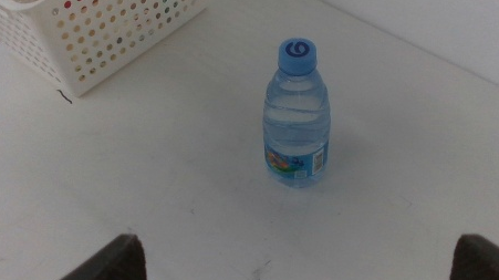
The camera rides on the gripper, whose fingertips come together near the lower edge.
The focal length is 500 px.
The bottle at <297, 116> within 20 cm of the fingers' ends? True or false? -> false
